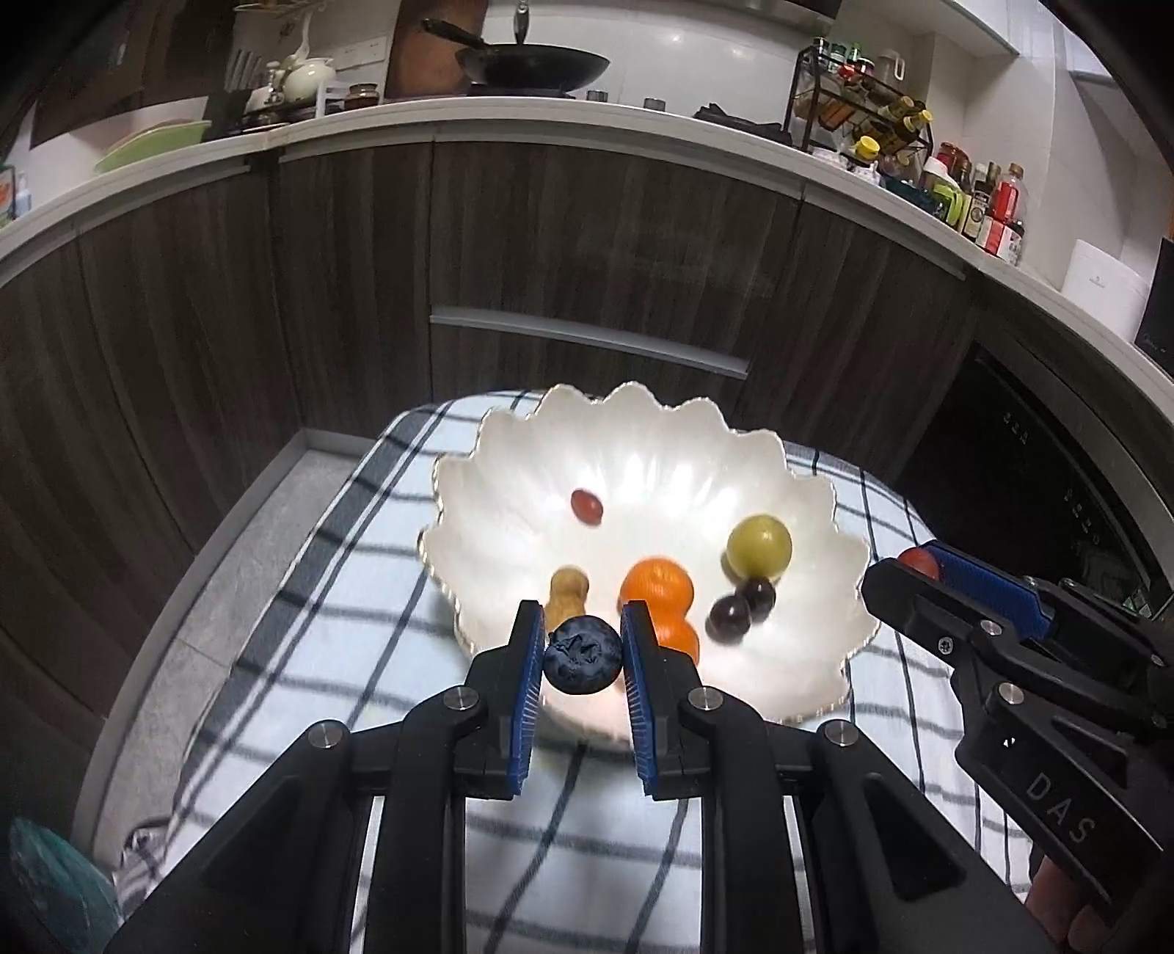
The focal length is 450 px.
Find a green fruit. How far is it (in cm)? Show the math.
Location: (756, 548)
Opposite edges: (759, 514), (759, 577)
Size in the image = 577 - 514 = 63 px
Actual size ≈ 4.2 cm
Distance = focal length × actual size / size in the image = 450 × 4.2 / 63 = 30.0 cm
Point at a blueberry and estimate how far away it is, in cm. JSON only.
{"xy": [585, 650], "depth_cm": 11.2}
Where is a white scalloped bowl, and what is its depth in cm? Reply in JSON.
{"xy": [674, 478], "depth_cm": 36.1}
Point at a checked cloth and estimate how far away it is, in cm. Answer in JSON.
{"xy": [580, 862], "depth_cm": 16.8}
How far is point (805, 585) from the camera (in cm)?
28.7
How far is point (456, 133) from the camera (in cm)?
51.0
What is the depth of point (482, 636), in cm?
20.5
